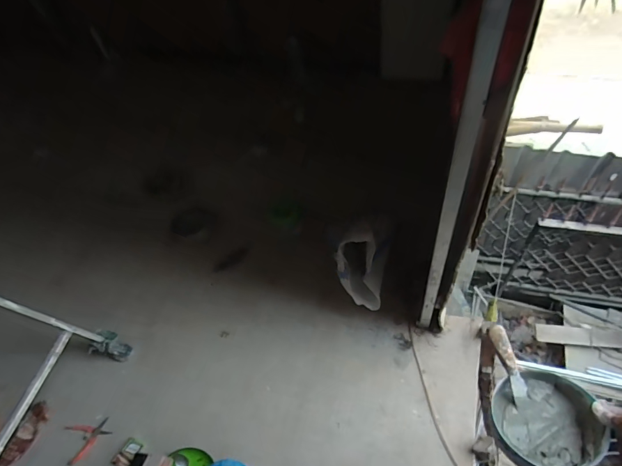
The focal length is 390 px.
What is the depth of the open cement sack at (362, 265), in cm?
134.9
